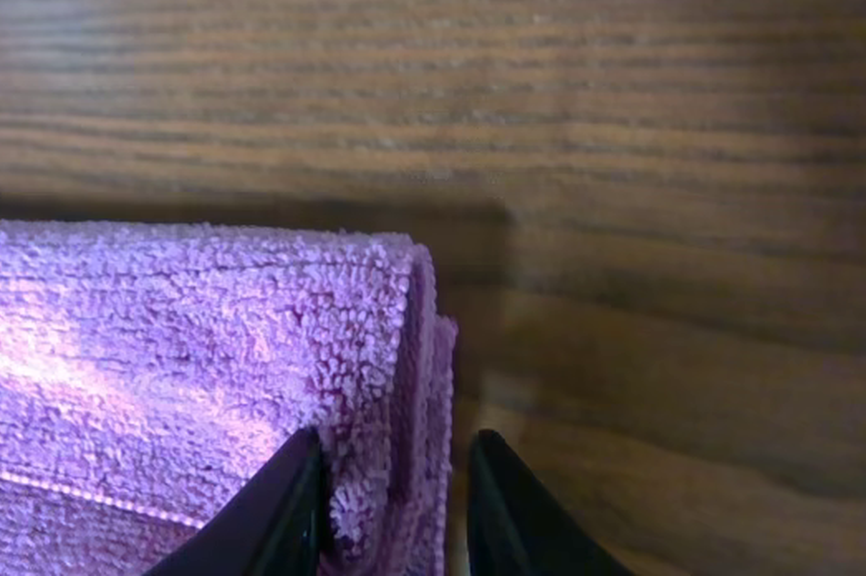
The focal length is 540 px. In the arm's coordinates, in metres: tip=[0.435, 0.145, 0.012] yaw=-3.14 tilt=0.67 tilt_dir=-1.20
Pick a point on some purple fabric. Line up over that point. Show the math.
Purple fabric: at (106, 358)
Where the gripper would land: (392, 473)
Error right in the image ≈ -0.069 m
Error up in the image ≈ 0.020 m
Image right, in the arm's axes = (cos(yaw), sin(yaw)) = (cos(-3.14), sin(-3.14)) = (-1.000, -0.002)
Image up, in the arm's axes = (-sin(yaw), cos(yaw)) = (0.002, -1.000)
Move = error right × image right + error up × image up = -0.069 × (-1.000, -0.002) + 0.020 × (0.002, -1.000) = (0.069, -0.020) m
Goal = tip + move = (0.435, 0.145) + (0.069, -0.020) = (0.504, 0.125) m
Distance to move = √(0.069² + (-0.020)²) = 0.072 m
Lined up before the move (within 0.02 m)? 0.072 ≥ 0.02, so no
